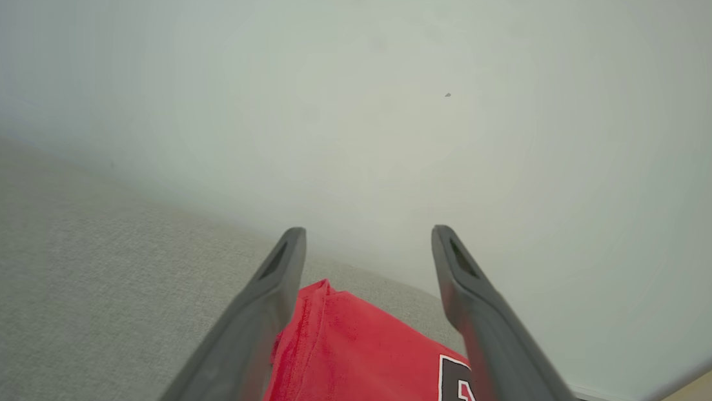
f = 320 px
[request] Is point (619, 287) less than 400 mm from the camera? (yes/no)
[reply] No.
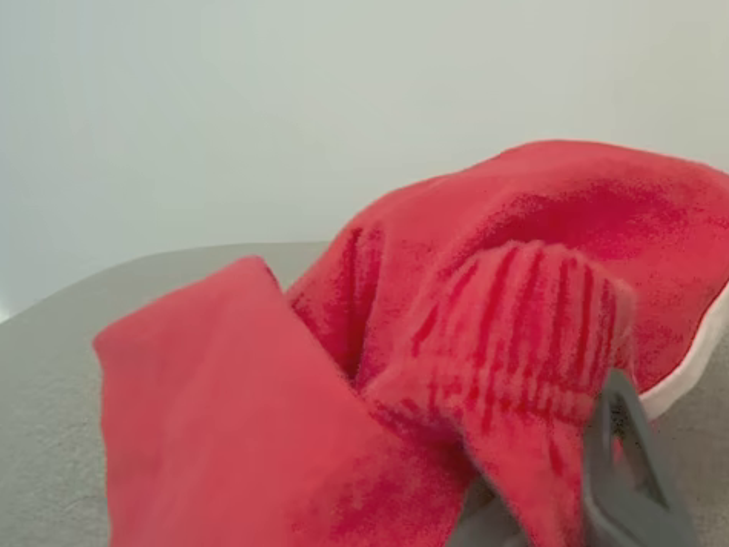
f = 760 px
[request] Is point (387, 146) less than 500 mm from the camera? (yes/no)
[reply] No.
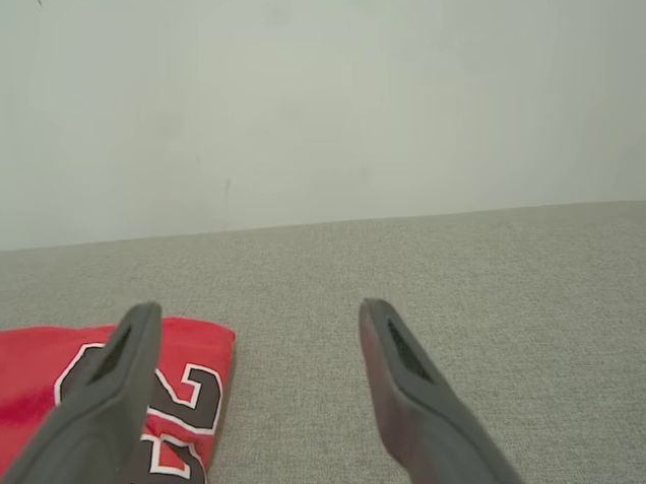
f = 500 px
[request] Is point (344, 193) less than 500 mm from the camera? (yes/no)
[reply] No.
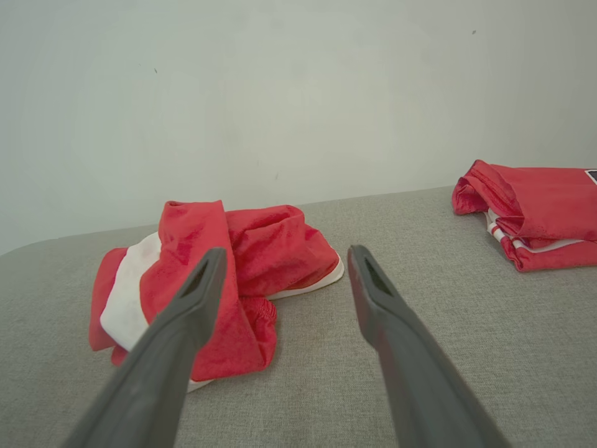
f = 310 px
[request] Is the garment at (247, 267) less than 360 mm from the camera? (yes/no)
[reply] Yes.
